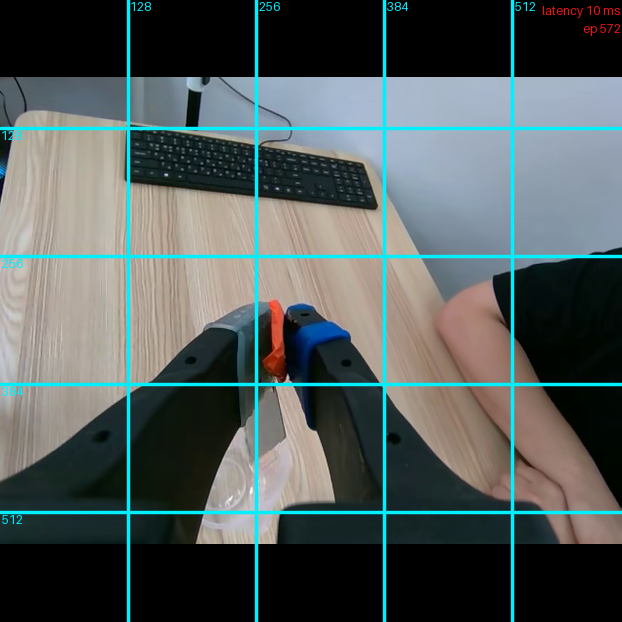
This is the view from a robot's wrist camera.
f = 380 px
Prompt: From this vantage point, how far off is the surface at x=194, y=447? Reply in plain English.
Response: Somewhere near 0.08 m.

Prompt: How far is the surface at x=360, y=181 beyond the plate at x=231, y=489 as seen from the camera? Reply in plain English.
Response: by 0.35 m

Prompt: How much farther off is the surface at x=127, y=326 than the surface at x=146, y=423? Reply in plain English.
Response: Around 0.35 m, I think.

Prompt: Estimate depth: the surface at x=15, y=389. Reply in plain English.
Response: Approximately 0.34 m.

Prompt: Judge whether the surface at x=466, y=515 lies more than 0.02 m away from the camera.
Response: Yep

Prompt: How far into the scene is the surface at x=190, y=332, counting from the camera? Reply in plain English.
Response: About 0.44 m.

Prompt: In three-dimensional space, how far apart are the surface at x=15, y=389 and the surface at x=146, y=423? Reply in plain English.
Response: They're about 0.38 m apart.

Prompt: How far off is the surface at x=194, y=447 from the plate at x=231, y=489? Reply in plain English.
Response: Close to 0.31 m.

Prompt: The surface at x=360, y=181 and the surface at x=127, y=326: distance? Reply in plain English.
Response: Roughly 0.48 m.

